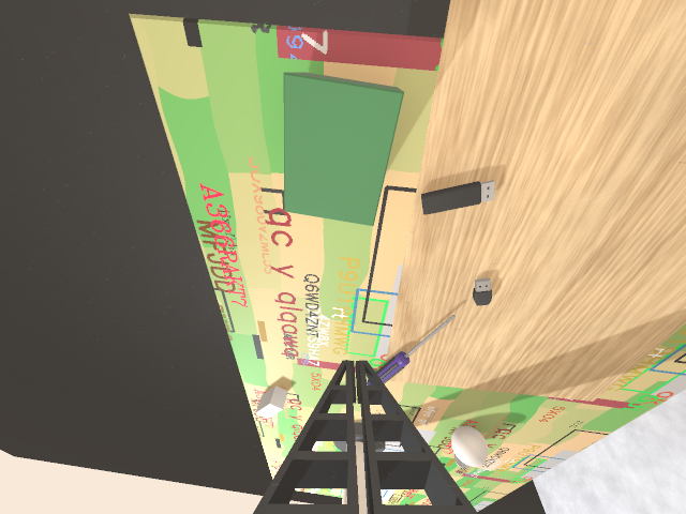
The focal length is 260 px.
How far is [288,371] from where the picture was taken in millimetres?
360

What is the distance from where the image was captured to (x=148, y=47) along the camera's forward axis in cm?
15.8

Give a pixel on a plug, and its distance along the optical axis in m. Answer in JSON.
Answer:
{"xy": [458, 197], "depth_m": 0.185}

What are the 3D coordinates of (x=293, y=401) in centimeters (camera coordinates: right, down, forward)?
(-8.0, 23.2, 41.2)

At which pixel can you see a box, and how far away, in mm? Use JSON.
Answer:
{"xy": [337, 145], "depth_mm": 131}

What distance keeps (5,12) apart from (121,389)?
2.196 m

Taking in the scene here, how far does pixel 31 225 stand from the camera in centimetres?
106.7

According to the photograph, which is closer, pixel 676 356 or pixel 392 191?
pixel 392 191

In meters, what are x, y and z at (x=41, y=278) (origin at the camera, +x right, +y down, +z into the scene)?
(-1.486, 0.108, 1.263)

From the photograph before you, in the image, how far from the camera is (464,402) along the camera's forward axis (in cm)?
36.0

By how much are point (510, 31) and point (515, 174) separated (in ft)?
0.266

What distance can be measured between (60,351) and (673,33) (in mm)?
2642

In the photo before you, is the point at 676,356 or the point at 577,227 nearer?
the point at 577,227

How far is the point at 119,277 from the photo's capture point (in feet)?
3.935

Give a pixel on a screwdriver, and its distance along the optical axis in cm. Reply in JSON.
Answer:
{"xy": [403, 358], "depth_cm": 29.5}

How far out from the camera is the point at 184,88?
0.554 ft

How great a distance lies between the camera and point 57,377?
6.268 ft

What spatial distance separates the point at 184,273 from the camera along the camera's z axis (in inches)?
44.83

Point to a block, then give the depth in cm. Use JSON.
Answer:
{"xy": [271, 402], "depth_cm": 37.0}

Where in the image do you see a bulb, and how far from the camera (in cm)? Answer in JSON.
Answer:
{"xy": [468, 447], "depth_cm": 36.5}

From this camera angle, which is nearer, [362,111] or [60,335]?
[362,111]

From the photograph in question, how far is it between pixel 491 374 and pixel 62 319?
6.940 ft
